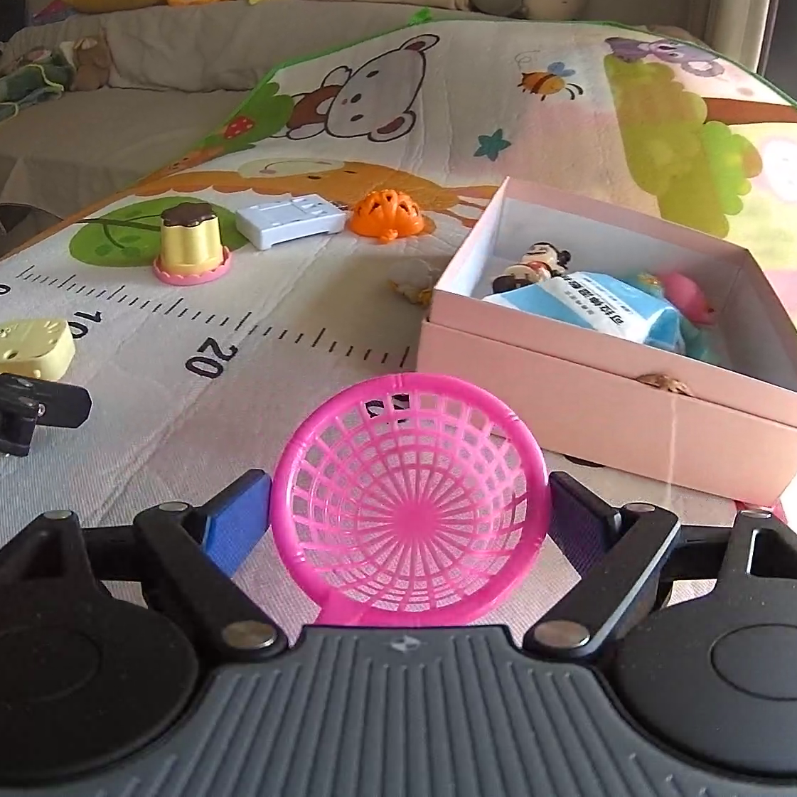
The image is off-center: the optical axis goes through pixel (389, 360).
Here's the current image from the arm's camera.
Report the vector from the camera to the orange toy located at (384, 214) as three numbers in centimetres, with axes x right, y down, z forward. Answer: (-1.6, -10.9, 41.1)
